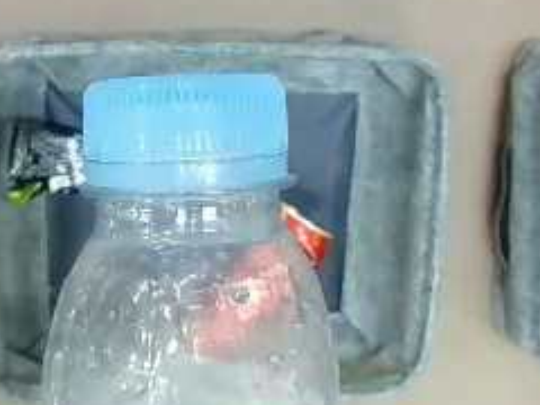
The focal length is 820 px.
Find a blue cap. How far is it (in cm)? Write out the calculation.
Position in the image: (185, 131)
Edges: (84, 133), (286, 133)
Span in the image = 286 - 84 = 202 px
Physical span ≈ 2.7 cm
Depth = focal length * physical span / span in the image = 820 * 2.7 / 202 = 11.0 cm
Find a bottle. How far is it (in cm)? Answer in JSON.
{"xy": [192, 370], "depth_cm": 9.9}
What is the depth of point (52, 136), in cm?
48.7
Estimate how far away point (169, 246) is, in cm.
10.4
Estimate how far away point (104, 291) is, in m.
0.105
